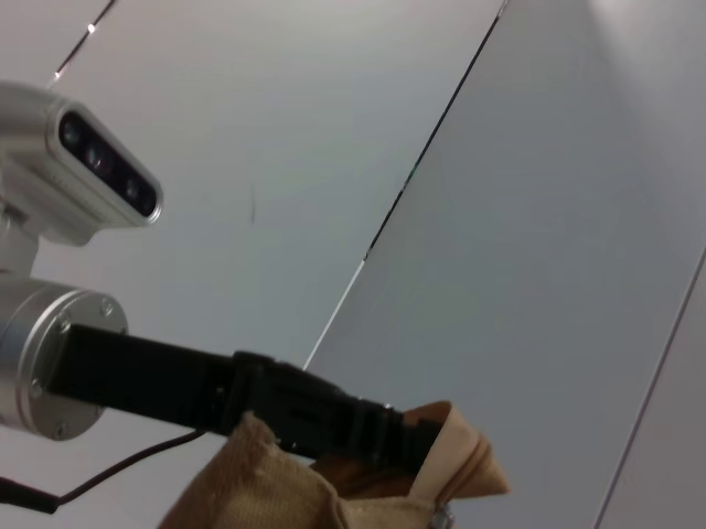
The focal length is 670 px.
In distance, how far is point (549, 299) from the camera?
641mm

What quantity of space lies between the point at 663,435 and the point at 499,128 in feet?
1.397

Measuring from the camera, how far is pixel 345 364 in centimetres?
76.7

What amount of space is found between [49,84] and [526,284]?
1.670ft

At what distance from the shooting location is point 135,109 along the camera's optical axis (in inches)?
26.81

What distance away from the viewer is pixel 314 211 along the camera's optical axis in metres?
0.796

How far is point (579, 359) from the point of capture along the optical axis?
58.9 cm

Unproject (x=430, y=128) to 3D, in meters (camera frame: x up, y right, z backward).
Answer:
(0.182, 0.093, -0.881)

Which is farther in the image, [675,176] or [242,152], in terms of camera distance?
[242,152]

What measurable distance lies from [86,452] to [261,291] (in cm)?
24.3

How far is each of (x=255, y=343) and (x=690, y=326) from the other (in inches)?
17.67

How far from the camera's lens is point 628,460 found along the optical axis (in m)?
0.521

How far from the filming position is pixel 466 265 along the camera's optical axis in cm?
72.9

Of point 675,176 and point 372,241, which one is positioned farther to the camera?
point 372,241

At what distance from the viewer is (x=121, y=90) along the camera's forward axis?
0.676 meters

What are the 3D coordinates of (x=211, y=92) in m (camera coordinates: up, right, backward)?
(0.186, -0.159, -0.715)

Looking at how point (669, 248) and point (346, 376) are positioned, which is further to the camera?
point (346, 376)

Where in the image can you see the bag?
(266, 485)
